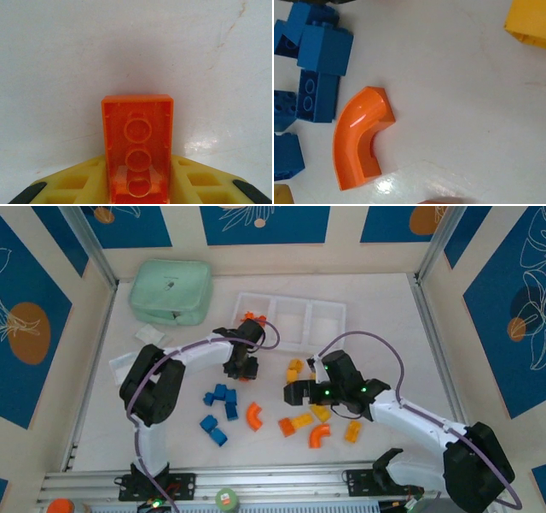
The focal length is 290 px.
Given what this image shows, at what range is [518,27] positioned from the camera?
0.458ft

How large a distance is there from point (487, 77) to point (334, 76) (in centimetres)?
14.6

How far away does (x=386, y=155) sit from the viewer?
0.23 metres

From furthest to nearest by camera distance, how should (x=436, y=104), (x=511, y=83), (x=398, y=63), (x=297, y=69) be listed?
(x=297, y=69), (x=398, y=63), (x=436, y=104), (x=511, y=83)

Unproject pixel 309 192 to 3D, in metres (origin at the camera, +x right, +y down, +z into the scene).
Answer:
(-0.100, 0.091, 0.293)

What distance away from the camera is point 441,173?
198mm

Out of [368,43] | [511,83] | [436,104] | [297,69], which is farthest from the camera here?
[297,69]

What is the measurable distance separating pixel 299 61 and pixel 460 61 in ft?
0.49

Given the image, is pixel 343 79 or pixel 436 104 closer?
pixel 436 104

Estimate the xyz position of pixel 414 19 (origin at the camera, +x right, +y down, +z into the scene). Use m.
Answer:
(0.004, -0.064, 0.222)

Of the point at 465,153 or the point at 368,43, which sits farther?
the point at 368,43

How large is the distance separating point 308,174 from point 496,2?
0.24m

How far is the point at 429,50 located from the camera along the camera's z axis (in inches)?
8.34

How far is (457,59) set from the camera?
19.6cm

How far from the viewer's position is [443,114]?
20.0 centimetres

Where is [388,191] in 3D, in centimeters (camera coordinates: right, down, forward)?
(-1.7, 7.1, 22.7)

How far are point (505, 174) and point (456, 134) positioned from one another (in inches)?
1.62

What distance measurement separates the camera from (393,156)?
8.92 inches

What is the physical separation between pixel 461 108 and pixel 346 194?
0.452ft

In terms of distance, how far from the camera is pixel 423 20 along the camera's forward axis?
21.7cm

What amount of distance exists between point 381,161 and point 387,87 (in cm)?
6.1

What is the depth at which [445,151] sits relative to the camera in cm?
19.7

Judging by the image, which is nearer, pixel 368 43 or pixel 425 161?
pixel 425 161
